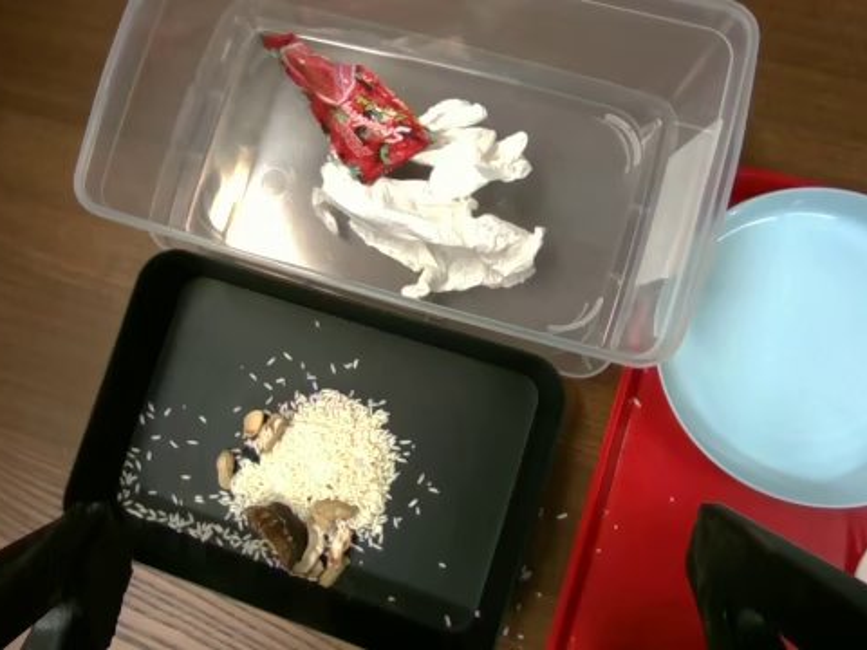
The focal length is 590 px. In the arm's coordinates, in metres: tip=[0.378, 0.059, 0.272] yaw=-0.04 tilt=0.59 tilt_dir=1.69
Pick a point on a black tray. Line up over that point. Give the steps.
Black tray: pixel (470, 394)
Going straight down, the gripper lands at: (454, 437)
Error right in the picture ~ 0.010 m
Error up in the picture ~ 0.026 m
Picture right, in the arm's axes = (cos(yaw), sin(yaw)) = (cos(-0.04), sin(-0.04)) = (0.999, -0.040)
Picture up, in the arm's axes = (-sin(yaw), cos(yaw)) = (0.040, 0.999)
Move = error right * picture right + error up * picture up = 0.010 * (0.999, -0.040) + 0.026 * (0.040, 0.999) = (0.011, 0.026) m
New position = tip + move = (0.378, 0.059) + (0.011, 0.026) = (0.389, 0.085) m
Distance to move = sqrt(0.011**2 + 0.026**2) = 0.028 m
Already lined up (within 0.02 m)? 0.028 >= 0.02, so no
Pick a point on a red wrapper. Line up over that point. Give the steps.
Red wrapper: pixel (378, 136)
Going straight down, the gripper lands at: (454, 437)
Error right in the picture ~ -0.045 m
Error up in the picture ~ 0.183 m
Picture right, in the arm's axes = (cos(yaw), sin(yaw)) = (cos(-0.04), sin(-0.04)) = (0.999, -0.040)
Picture up, in the arm's axes = (-sin(yaw), cos(yaw)) = (0.040, 0.999)
Move = error right * picture right + error up * picture up = -0.045 * (0.999, -0.040) + 0.183 * (0.040, 0.999) = (-0.038, 0.185) m
New position = tip + move = (0.378, 0.059) + (-0.038, 0.185) = (0.340, 0.244) m
Distance to move = sqrt((-0.038)**2 + 0.185**2) = 0.189 m
Already lined up (within 0.02 m)? 0.189 >= 0.02, so no
